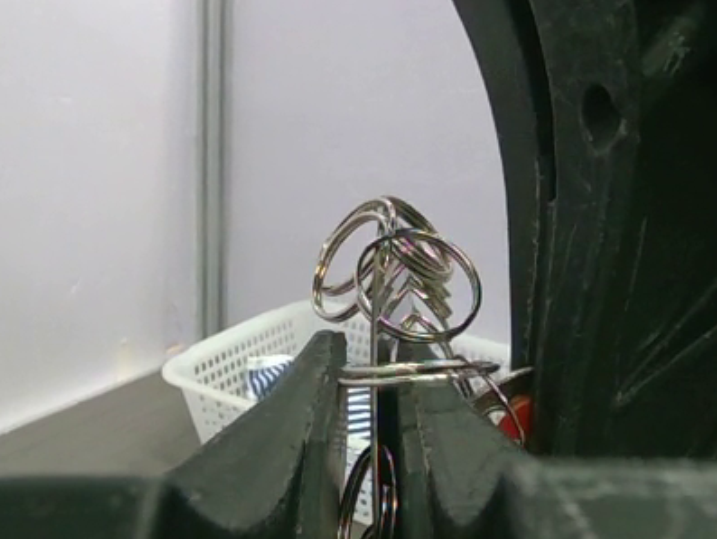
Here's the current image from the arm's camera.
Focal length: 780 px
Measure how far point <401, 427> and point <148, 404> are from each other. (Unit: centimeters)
Best guess: 82.3 cm.

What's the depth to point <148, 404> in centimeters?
Point <148, 404> sits about 87.6 cm away.

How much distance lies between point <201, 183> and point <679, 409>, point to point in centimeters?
The distance is about 91.7 cm.

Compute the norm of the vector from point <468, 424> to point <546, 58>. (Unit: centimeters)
About 5.6 cm, straight-line.

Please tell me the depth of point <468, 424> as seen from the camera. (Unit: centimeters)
9.7 cm.

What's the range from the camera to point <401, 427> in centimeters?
Looks like 9.8 cm.

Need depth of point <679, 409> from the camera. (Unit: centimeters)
I'd say 12.2 cm.

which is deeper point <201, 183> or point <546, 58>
It's point <201, 183>.

